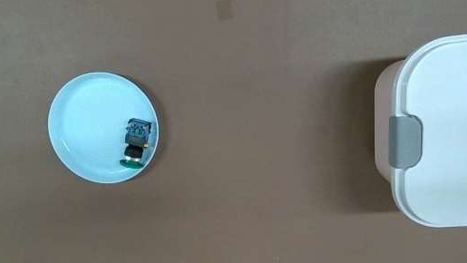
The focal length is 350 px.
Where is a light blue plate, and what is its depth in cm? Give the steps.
Location: (93, 106)
Endpoints: (103, 73), (103, 182)
Span in the image = 182 − 73 = 109 px
Real span ≈ 18.3 cm
Depth = focal length × real span ÷ span in the image = 350 × 18.3 ÷ 109 = 58.8 cm
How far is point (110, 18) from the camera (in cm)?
55.6
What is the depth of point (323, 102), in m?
0.567
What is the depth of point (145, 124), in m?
0.568
